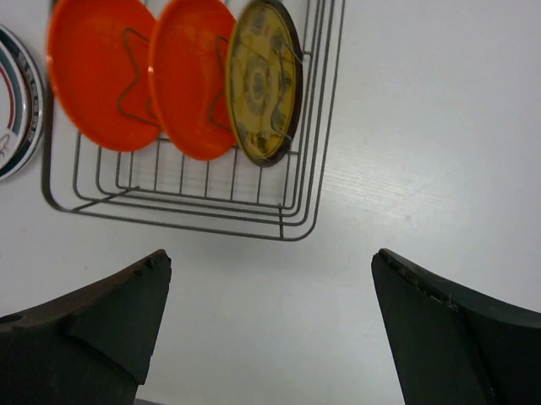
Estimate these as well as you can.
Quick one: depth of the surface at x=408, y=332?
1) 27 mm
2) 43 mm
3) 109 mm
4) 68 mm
3)
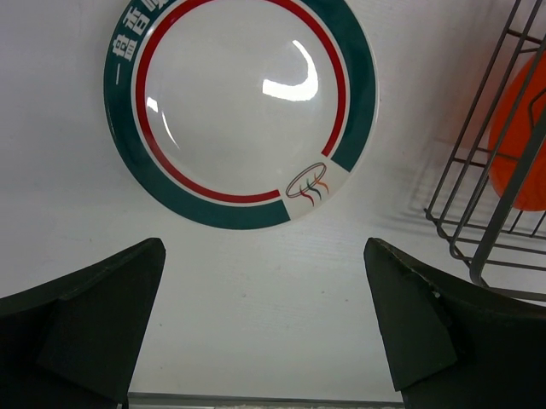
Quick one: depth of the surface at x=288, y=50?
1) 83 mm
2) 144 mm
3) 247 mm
3)
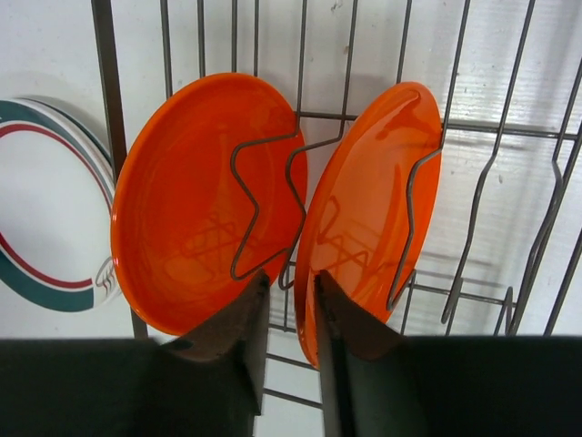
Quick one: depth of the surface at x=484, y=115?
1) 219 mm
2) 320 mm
1)
